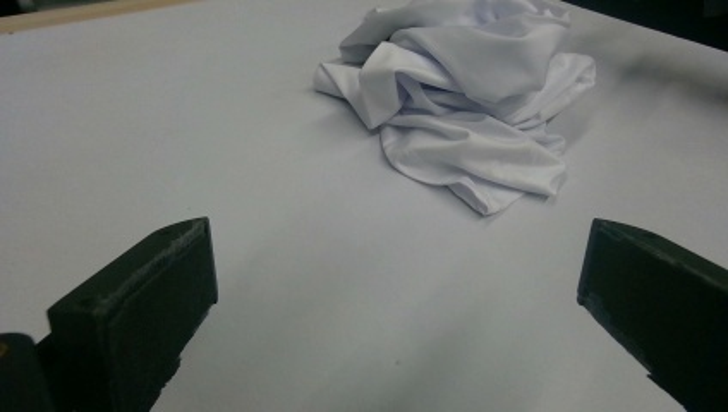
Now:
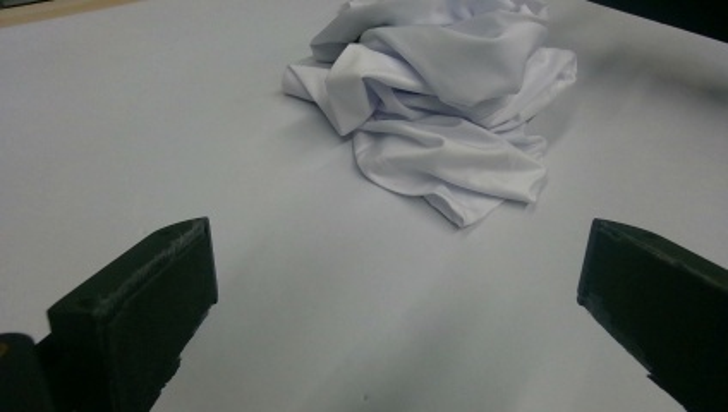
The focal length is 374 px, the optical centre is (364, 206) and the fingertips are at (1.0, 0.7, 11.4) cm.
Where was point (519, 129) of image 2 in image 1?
[540, 127]
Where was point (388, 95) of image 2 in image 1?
[417, 91]
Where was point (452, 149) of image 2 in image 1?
[477, 142]
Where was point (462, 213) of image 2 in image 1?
[486, 202]
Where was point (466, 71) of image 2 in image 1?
[492, 68]
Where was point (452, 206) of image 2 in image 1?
[476, 195]
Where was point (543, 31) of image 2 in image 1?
[565, 33]
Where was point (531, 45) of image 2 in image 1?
[554, 45]
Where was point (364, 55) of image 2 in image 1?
[396, 52]
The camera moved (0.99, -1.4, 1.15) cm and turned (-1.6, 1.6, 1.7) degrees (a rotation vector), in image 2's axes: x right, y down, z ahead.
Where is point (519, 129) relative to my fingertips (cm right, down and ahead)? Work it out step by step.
Match in image 1: (540, 127)
Lens distortion: small
Corrected for the turn = (540, 127) rotated by (1.6, -1.6, -1.7) degrees = (526, 112)
Shift in y = 112 − 129 = -17 px
Pixels from centre = 112 − 206 = -94 px
Depth = (focal length × move down − pixels from centre × move ahead) / shift = (374 × (-1.4) − (-94) × 1.15) / (-17) = (-523.6 − (-108.1)) / (-17) = -415.5 / (-17) = 24.4 cm
Right of the camera = (x − centre x) × depth / focal length = (519 − 364) × 24.4 / 374 = 10.1 cm
Down from the camera = (y − centre y) × depth / focal length = (129 − 206) × 24.4 / 374 = -5.0 cm
From the fingertips = (right, down, depth) − fingertips = (10.1, -5.0, 24.4) − (1.0, 0.7, 11.4) = (9.1, -5.7, 13.0) cm
Between the fingers? no
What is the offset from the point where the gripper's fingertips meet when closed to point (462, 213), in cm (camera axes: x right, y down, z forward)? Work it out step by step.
Match in image 1: (486, 202)
Lens distortion: small
Corrected for the turn = (486, 202) rotated by (1.6, -1.6, -1.7) degrees = (474, 188)
Shift in y = 188 − 213 = -25 px
Pixels from centre = 188 − 206 = -18 px
Depth = (focal length × move down − pixels from centre × move ahead) / shift = (374 × (-1.4) − (-18) × 1.15) / (-25) = (-523.6 − (-20.7)) / (-25) = -502.9 / (-25) = 20.1 cm
Right of the camera = (x − centre x) × depth / focal length = (462 − 364) × 20.1 / 374 = 5.3 cm
Down from the camera = (y − centre y) × depth / focal length = (213 − 206) × 20.1 / 374 = 0.4 cm
From the fingertips = (right, down, depth) − fingertips = (5.3, 0.4, 20.1) − (1.0, 0.7, 11.4) = (4.3, -0.3, 8.7) cm
Between the fingers? no
